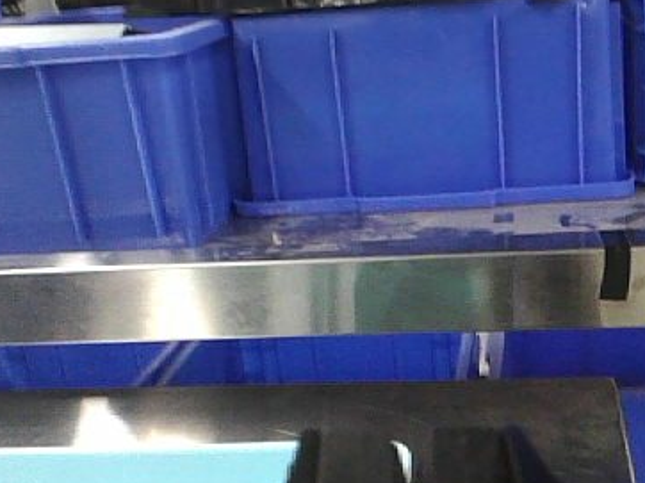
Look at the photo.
The physical length of the blue crate at pixel (421,107) comes to roughly 32.1 centimetres.
From where the picture was taken, the blue crate at pixel (421,107) is about 74.7 centimetres away.
To fit around the blue crate at pixel (421,107), the fingers should spread 16.8 centimetres.
